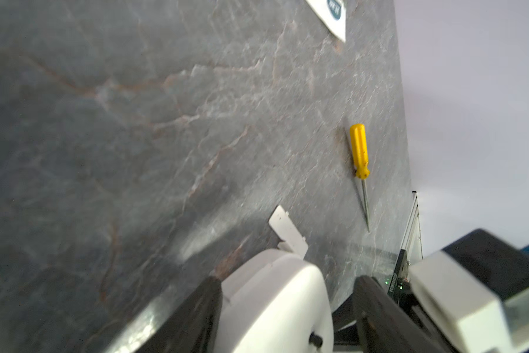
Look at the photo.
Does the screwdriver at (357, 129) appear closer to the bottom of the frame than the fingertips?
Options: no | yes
no
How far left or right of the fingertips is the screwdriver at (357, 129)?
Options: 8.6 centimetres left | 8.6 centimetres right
8.6 centimetres right
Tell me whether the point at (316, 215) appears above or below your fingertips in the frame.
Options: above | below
above
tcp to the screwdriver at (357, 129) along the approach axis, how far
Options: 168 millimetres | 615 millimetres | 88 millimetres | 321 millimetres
168 millimetres
